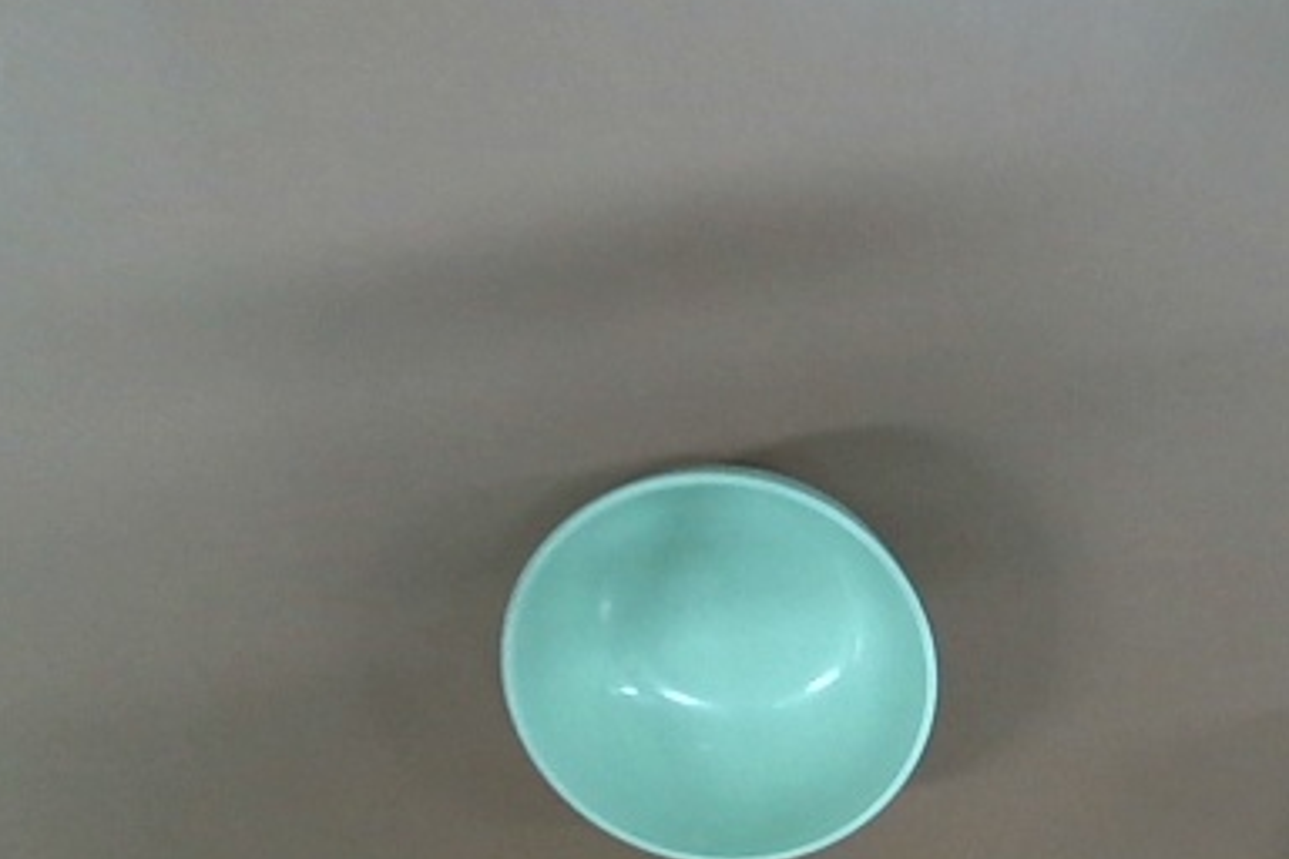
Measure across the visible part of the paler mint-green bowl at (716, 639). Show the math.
True span ≈ 13.8 cm
Edge pixels: (505, 666), (934, 666)
Span in the image = 934 - 505 = 429 px
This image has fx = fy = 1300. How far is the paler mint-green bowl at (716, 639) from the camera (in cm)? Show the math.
Depth = focal length * true span / span in the image = 1300 * 13.8 / 429 = 41.8 cm
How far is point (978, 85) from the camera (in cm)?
38.8
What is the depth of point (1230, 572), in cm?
43.0
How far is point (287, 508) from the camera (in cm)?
44.8
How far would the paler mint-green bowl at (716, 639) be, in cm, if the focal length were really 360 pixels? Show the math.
Depth = focal length * true span / span in the image = 360 * 13.8 / 429 = 11.6 cm
